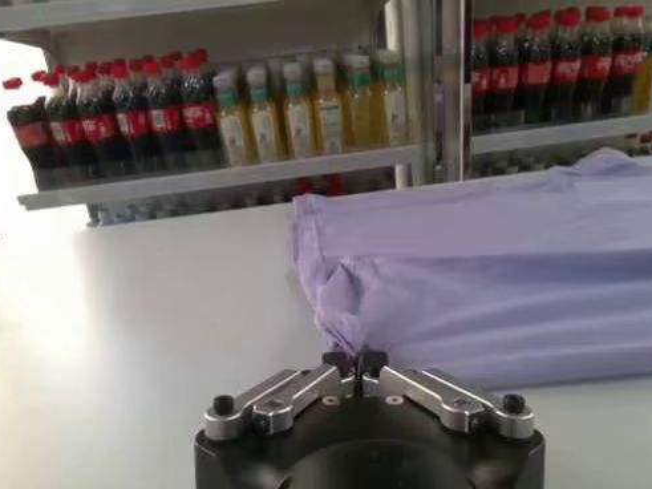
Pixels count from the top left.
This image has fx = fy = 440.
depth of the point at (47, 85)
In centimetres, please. 92.9 cm.
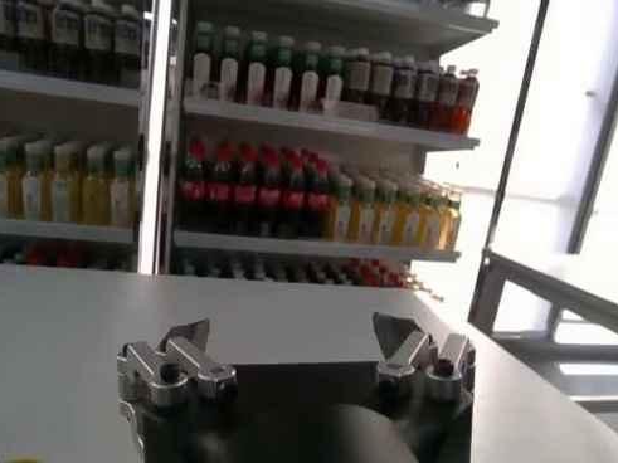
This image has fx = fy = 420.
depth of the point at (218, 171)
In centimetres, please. 113.5 cm.
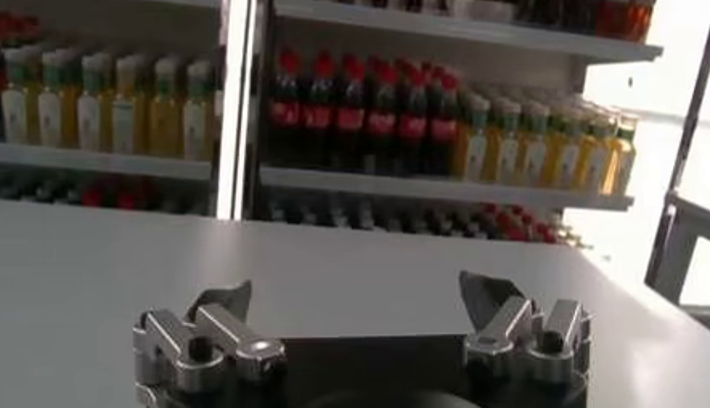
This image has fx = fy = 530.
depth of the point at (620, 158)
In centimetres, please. 124.5 cm.
